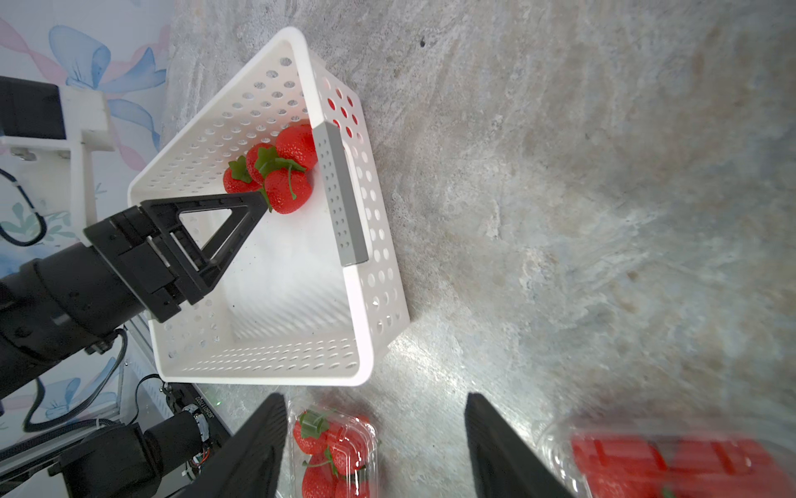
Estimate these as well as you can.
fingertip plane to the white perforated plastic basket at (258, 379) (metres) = 0.084
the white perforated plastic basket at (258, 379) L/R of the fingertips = left
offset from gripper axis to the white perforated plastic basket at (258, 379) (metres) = 0.093 to the left, then 0.088 down
